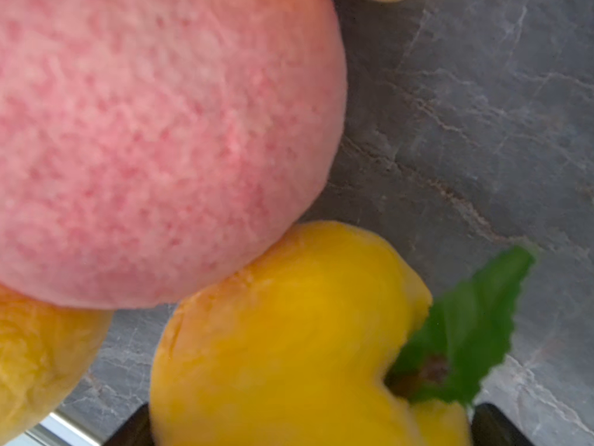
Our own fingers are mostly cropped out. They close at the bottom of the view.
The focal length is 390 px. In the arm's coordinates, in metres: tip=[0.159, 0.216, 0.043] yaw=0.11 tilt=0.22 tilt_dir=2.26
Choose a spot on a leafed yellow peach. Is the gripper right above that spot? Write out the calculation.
Leafed yellow peach: at (276, 347)
Going straight down, the gripper lands at: (313, 429)
Gap right in the picture ≈ -0.006 m
Gap up in the picture ≈ 0.029 m
Picture right, in the arm's axes = (cos(yaw), sin(yaw)) = (cos(0.11), sin(0.11)) = (0.994, 0.110)
Picture up, in the arm's axes = (-sin(yaw), cos(yaw)) = (-0.110, 0.994)
Move = gap right * picture right + gap up * picture up = -0.006 * (0.994, 0.110) + 0.029 * (-0.110, 0.994) = (-0.009, 0.028) m
Goal = tip + move = (0.159, 0.216) + (-0.009, 0.028) = (0.150, 0.244) m
Distance to move = sqrt((-0.009)^2 + 0.028^2) = 0.029 m
Lined up (within 0.02 m)? 0.029 >= 0.02, so no
